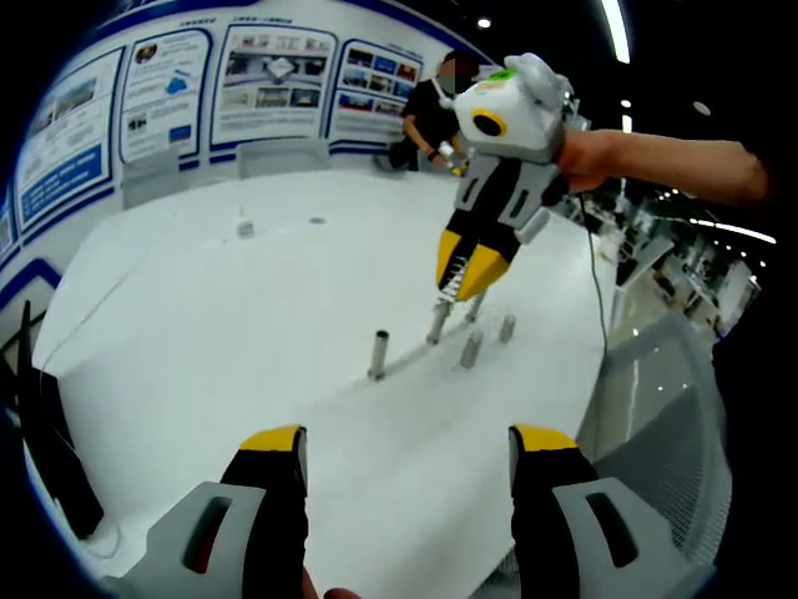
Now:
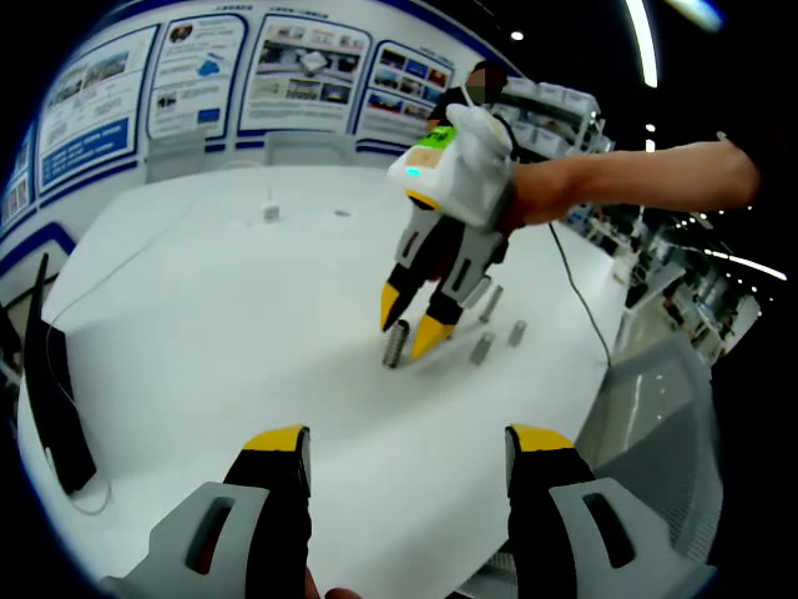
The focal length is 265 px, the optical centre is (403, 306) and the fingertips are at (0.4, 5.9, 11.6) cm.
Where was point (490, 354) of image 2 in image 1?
[481, 353]
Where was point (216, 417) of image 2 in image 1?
[213, 445]
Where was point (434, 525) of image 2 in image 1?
[436, 534]
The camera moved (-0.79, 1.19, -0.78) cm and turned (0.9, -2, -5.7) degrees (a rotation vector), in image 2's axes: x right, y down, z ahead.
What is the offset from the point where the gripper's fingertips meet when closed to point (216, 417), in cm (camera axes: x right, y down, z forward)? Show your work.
Match in image 1: (213, 445)
Lens distortion: too large to triangulate
Estimated depth ~ 16.6 cm
Right of the camera ~ -15.6 cm
Down from the camera ~ 9.3 cm
From the fingertips = (right, down, depth) - fingertips = (-15.6, 9.3, 16.6) - (0.4, 5.9, 11.6) = (-16.0, 3.4, 5.0) cm
Would closing now pinch that exact spot? no
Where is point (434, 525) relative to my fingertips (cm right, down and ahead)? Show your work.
Match in image 1: (436, 534)
Lens distortion: too large to triangulate
Estimated depth ~ 14.7 cm
Right of the camera ~ 2.3 cm
Down from the camera ~ 16.5 cm
From the fingertips = (right, down, depth) - fingertips = (2.3, 16.5, 14.7) - (0.4, 5.9, 11.6) = (1.9, 10.6, 3.1) cm
Would closing now pinch that exact spot? no
